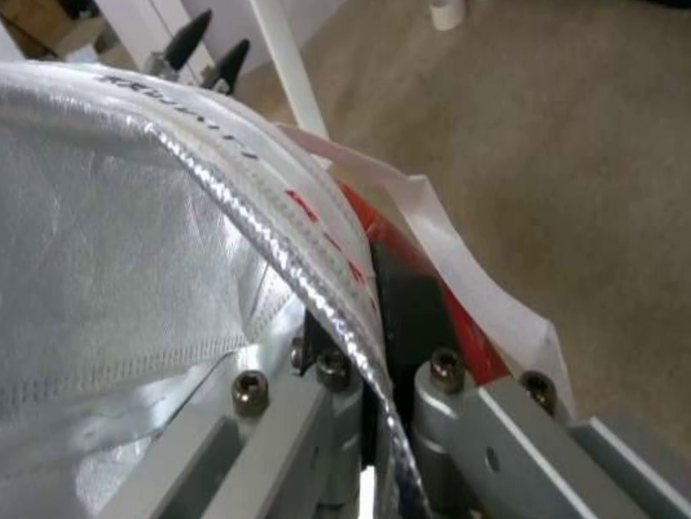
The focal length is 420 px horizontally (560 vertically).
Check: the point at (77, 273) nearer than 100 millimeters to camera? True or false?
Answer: false
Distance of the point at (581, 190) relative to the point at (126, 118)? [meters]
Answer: About 0.740 meters.
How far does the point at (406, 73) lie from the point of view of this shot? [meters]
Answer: It's roughly 1.030 meters from the lens.
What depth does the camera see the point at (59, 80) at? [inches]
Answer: That's 5.1 inches.
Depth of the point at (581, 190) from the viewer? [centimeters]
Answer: Maybe 70.0 centimeters.
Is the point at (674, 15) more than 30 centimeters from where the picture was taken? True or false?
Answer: true
